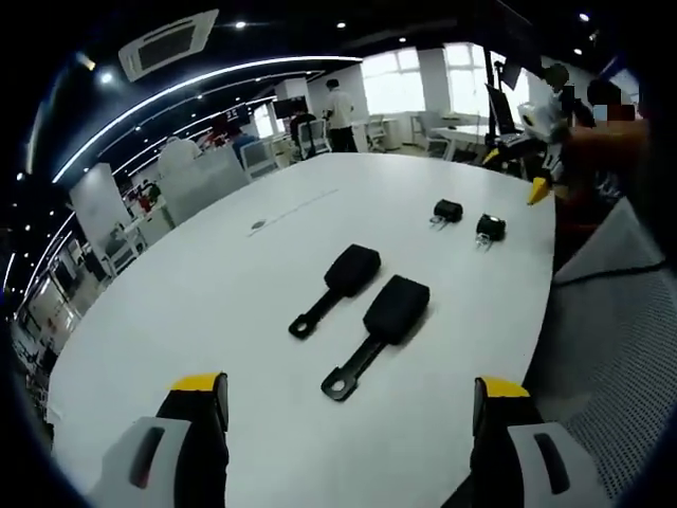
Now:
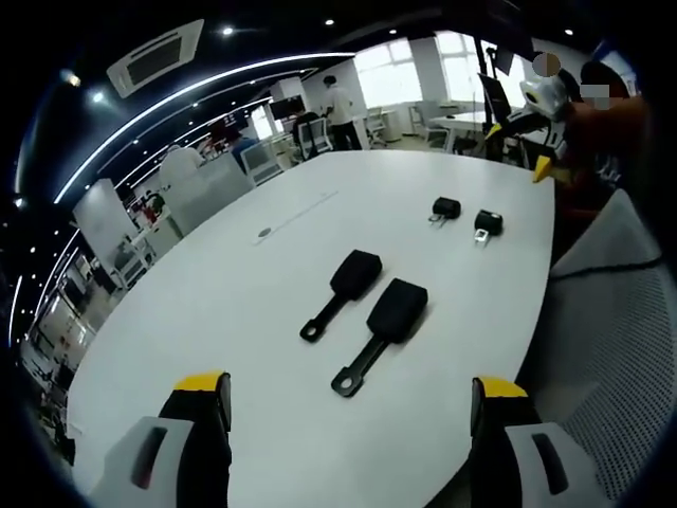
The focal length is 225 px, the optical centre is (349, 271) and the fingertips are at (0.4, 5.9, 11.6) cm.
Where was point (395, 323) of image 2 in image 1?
[394, 322]
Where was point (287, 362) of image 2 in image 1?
[275, 360]
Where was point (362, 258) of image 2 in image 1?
[360, 253]
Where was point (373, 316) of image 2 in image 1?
[371, 314]
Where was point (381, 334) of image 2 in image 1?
[378, 334]
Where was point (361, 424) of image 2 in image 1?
[353, 431]
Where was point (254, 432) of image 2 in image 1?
[245, 431]
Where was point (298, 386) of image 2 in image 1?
[286, 387]
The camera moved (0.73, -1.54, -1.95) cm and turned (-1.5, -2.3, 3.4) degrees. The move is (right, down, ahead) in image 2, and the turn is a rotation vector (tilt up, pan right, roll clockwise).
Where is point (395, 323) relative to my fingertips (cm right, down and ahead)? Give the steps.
Match in image 1: (394, 322)
Lens distortion: small
Without the rotation = (394, 322) rotated by (1.5, 2.3, -3.4) degrees = (406, 313)
Shift in x = 406 - 395 = 11 px
Pixels from centre = 406 - 349 = 57 px
Depth = (focal length × move right - pixels from centre × move ahead) / shift = (225 × 0.73 - 57 × (-1.95)) / 11 = (164.25 - (-111.15)) / 11 = 275.4 / 11 = 25.0 cm
Right of the camera ≈ 5.3 cm
Down from the camera ≈ 6.1 cm
Offset = (right, down, depth) - fingertips = (5.3, 6.1, 25.0) - (0.4, 5.9, 11.6) = (4.9, 0.2, 13.4) cm
Would closing now pinch that exact spot? no
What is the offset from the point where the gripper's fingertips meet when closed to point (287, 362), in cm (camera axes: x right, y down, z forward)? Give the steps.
Match in image 1: (275, 360)
Lens distortion: small
Without the rotation = (275, 360) rotated by (1.5, 2.3, -3.4) degrees = (291, 356)
Shift in y = 356 - 362 = -6 px, too small to triangulate
Depth ≈ 26.6 cm
Right of the camera ≈ -8.0 cm
Down from the camera ≈ 11.8 cm
Offset = (right, down, depth) - fingertips = (-8.0, 11.8, 26.6) - (0.4, 5.9, 11.6) = (-8.4, 5.9, 15.0) cm
Would closing now pinch that exact spot? no
